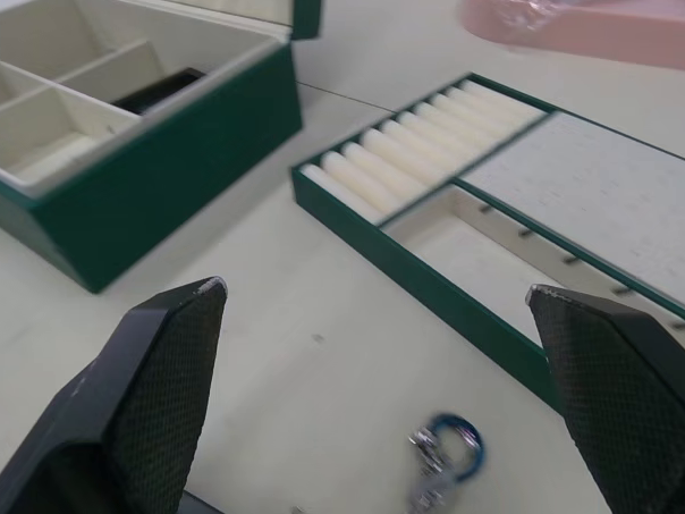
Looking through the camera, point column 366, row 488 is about 15.2 cm away.
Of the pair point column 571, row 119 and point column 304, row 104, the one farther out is point column 304, row 104.
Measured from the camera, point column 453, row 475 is 15.2 cm away.
